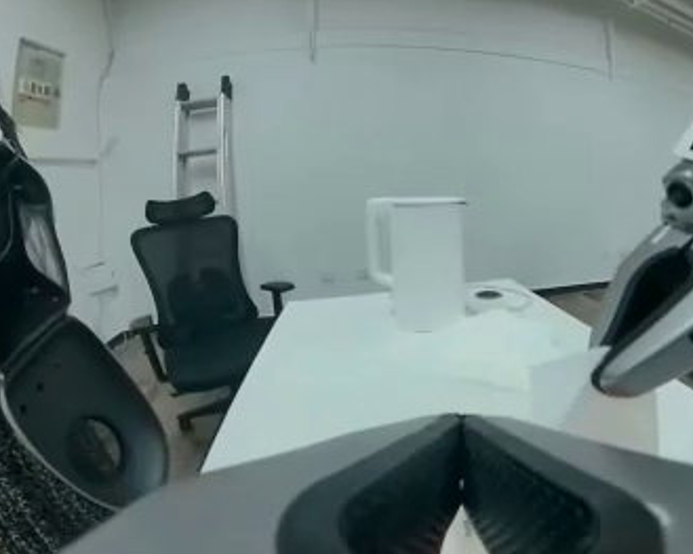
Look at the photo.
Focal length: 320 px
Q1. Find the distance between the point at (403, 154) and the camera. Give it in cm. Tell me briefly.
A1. From the viewpoint of this photo, the point at (403, 154) is 218.9 cm away.

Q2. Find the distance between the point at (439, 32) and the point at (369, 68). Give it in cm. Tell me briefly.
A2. Straight-line distance, the point at (439, 32) to the point at (369, 68): 59.6 cm.

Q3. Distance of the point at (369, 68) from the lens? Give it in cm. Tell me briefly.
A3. The depth of the point at (369, 68) is 205.0 cm.

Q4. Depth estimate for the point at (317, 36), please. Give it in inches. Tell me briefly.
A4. In this image, the depth of the point at (317, 36) is roughly 79.5 in.

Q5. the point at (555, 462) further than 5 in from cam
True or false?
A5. false

